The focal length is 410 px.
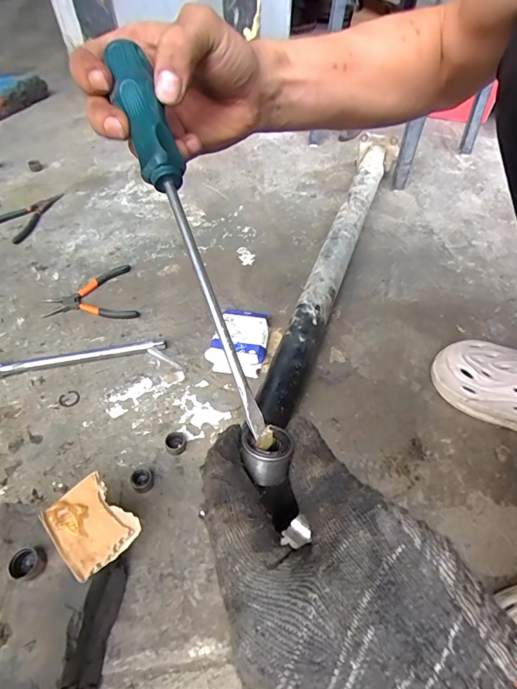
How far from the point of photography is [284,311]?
0.643 metres

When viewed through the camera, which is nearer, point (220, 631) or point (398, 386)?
point (220, 631)

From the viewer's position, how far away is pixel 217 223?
0.745 m

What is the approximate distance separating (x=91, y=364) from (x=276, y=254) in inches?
13.73

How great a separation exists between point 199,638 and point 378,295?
51.3cm

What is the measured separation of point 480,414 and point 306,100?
1.381 feet

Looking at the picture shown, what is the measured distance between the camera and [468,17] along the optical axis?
0.978 ft

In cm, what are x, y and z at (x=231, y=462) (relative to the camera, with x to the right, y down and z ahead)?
(-1.2, 5.1, 17.7)

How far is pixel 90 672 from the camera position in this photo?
0.347m

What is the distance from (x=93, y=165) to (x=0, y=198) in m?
0.176

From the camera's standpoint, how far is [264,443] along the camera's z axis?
19.0 centimetres

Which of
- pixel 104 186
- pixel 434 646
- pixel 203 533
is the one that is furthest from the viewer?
pixel 104 186

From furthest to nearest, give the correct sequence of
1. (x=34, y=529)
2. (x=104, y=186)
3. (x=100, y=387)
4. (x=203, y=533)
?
(x=104, y=186)
(x=100, y=387)
(x=203, y=533)
(x=34, y=529)

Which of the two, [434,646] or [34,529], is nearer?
[434,646]

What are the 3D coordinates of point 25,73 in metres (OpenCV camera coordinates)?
(-0.413, -0.480, 0.731)

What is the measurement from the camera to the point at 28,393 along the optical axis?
21.29 inches

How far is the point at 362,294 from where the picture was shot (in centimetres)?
66.4

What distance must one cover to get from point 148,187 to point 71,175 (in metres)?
0.149

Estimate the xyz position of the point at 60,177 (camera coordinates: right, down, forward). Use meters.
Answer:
(-0.374, -0.317, 0.782)

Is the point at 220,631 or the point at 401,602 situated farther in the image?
the point at 220,631

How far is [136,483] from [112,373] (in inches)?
6.72

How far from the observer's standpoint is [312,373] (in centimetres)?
57.5

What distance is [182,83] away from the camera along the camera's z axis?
9.15 inches
